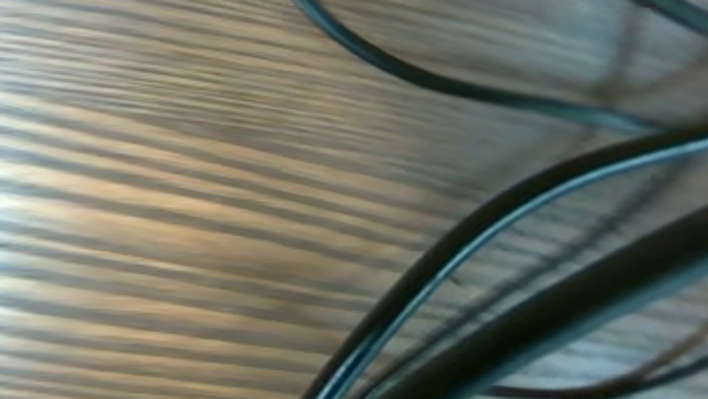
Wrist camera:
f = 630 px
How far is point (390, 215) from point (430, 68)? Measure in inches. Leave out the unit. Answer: 1.5
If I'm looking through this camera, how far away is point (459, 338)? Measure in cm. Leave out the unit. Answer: 18.0
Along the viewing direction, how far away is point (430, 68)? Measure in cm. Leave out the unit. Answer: 14.3
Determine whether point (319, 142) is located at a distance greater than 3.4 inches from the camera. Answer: yes
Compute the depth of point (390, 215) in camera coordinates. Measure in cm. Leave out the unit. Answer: 15.7
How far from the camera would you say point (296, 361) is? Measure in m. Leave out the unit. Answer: 0.170
